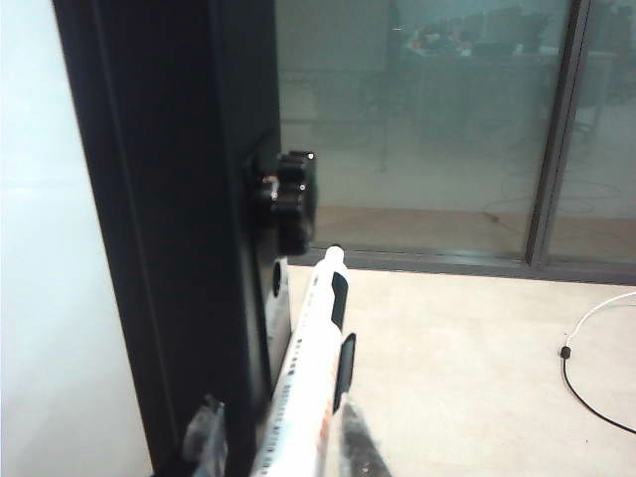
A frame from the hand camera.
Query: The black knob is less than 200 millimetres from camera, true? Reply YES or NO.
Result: YES
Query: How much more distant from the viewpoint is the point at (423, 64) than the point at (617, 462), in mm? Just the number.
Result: 470
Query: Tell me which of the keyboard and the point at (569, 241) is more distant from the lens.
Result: Not visible
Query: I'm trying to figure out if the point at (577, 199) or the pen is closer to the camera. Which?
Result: pen
